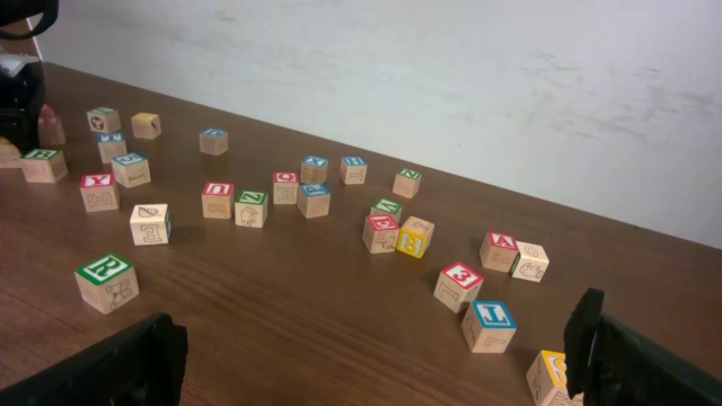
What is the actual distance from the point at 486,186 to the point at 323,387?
0.443m

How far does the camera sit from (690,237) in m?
0.539

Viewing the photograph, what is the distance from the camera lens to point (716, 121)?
472mm

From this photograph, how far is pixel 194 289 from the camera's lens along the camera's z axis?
12.73 inches

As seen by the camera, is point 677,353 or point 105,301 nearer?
point 105,301

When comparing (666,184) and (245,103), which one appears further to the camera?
(245,103)

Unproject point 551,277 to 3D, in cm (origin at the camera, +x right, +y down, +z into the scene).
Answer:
(21.8, 8.5, 41.1)

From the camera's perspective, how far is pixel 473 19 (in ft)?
1.705

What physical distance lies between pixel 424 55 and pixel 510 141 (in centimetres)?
18.8

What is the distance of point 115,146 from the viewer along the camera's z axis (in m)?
0.484

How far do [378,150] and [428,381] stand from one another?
44.0cm

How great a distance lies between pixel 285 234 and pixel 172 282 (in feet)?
0.414

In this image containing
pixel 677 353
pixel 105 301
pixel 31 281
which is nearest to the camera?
pixel 105 301

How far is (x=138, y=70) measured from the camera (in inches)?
30.05

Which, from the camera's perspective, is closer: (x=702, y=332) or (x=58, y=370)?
(x=58, y=370)

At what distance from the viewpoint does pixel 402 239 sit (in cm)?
40.5

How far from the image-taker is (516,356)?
1.013 ft

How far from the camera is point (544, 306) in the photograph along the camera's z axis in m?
0.370

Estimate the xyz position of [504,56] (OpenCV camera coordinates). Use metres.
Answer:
(0.212, -0.210, 0.525)

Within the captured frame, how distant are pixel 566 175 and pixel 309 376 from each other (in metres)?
0.494

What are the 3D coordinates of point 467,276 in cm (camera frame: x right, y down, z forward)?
(10.3, 7.0, 34.3)

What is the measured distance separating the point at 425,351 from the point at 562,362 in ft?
0.330

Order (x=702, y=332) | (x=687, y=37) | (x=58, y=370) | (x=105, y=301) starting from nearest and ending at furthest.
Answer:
(x=58, y=370), (x=105, y=301), (x=702, y=332), (x=687, y=37)
